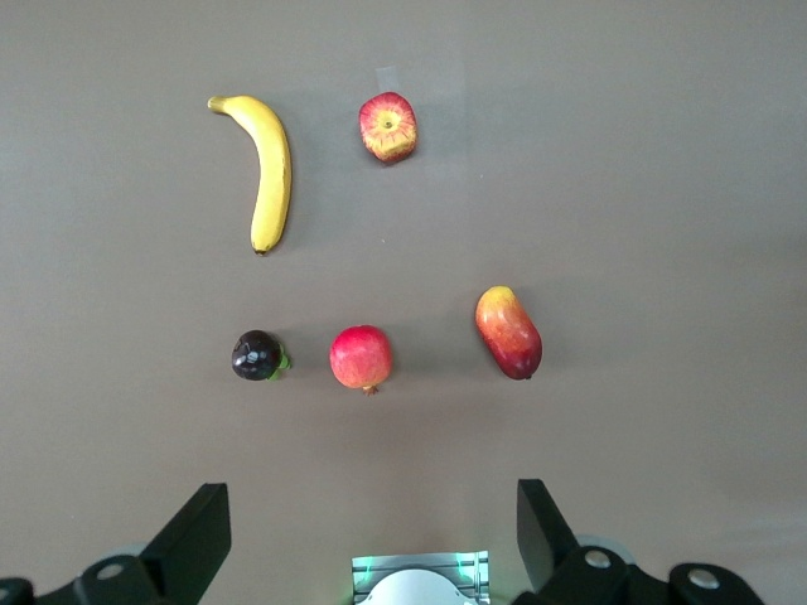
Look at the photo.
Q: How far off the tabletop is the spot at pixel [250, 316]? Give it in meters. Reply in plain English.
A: Relative to the tabletop, the height of the spot at pixel [250, 316] is 0.000 m.
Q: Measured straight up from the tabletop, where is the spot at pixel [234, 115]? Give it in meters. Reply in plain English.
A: The spot at pixel [234, 115] is 0.018 m above the tabletop.
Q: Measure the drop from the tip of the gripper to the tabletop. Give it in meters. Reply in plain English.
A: The tool tip's height over the tabletop is 0.471 m.
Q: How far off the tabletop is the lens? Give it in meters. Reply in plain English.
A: The lens's height over the tabletop is 0.621 m.
